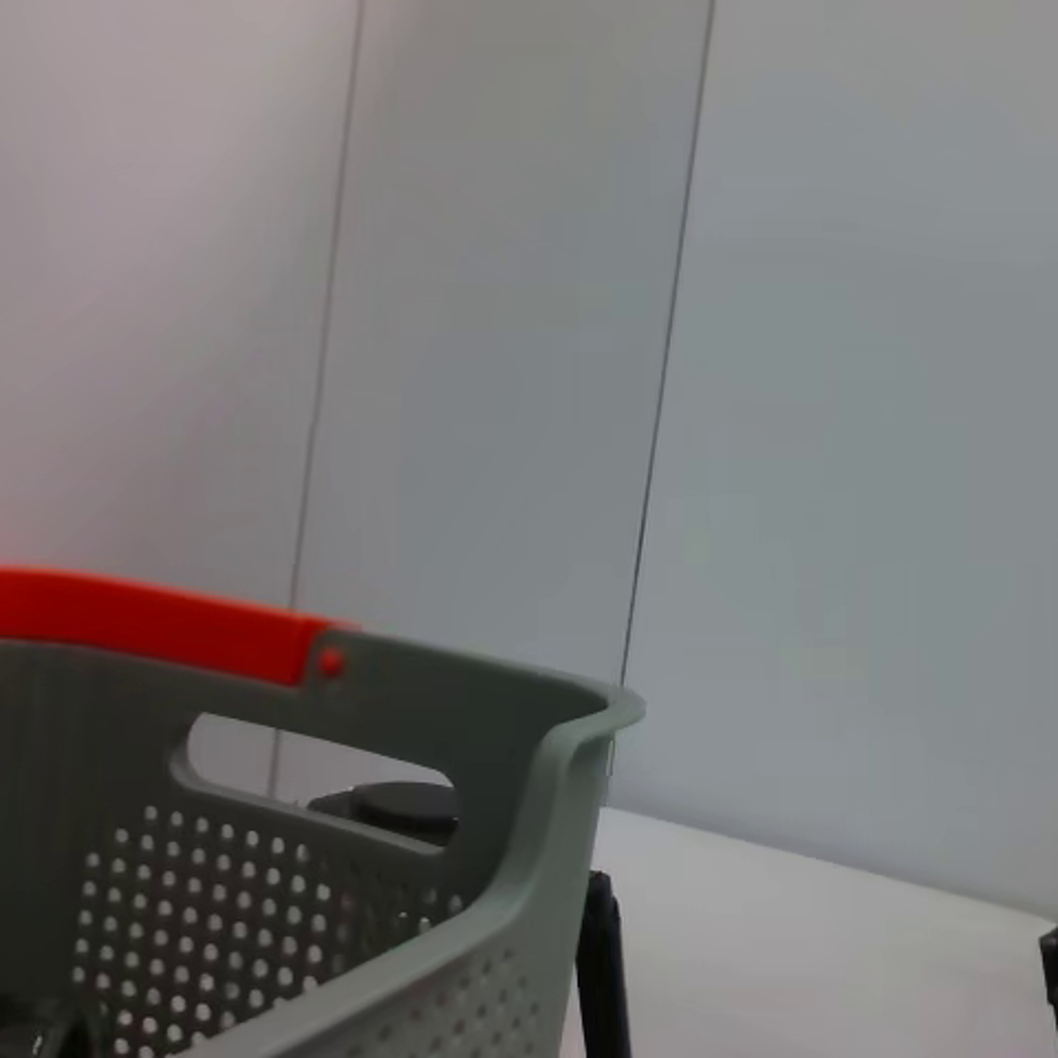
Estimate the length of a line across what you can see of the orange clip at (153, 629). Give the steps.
Real span ≈ 2.4 cm
Edges: (149, 658), (161, 586)
Span in the image = √((161 − 149)² + (658 − 586)²) = 73 px
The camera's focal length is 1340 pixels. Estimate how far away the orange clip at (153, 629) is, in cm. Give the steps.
Depth = focal length × real span ÷ span in the image = 1340 × 2.4 ÷ 73 = 44.1 cm
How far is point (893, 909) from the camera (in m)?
0.831
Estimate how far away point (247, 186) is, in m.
0.566
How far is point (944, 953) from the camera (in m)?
0.766
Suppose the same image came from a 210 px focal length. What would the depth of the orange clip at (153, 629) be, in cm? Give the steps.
Depth = focal length × real span ÷ span in the image = 210 × 2.4 ÷ 73 = 6.9 cm
